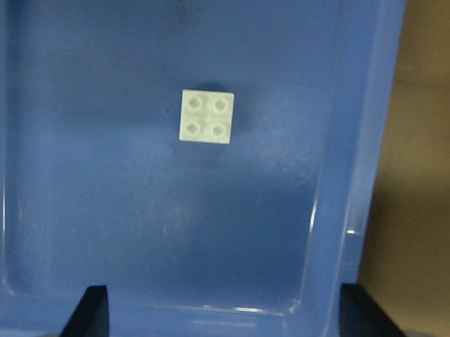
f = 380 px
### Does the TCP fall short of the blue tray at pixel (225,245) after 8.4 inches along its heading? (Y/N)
N.

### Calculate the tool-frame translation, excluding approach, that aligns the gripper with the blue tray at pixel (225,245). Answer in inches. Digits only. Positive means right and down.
[+0.4, +1.0]

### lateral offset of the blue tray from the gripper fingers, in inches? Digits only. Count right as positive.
+0.4

